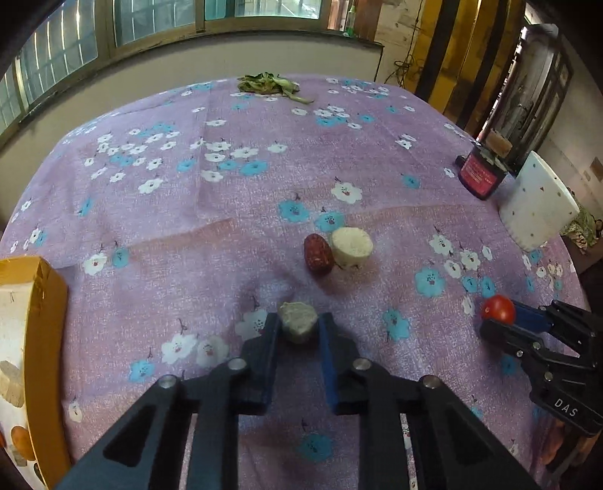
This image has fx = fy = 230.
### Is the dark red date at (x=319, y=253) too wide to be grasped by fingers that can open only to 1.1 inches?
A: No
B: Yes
A

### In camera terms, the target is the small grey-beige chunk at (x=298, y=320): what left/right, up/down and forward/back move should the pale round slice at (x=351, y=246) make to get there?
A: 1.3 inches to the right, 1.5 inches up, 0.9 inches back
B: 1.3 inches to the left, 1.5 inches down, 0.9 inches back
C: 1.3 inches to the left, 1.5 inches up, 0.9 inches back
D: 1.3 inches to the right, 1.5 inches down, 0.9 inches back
B

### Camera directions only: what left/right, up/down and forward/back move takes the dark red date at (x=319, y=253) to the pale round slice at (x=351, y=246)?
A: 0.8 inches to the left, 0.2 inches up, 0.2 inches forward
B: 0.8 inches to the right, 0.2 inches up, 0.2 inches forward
B

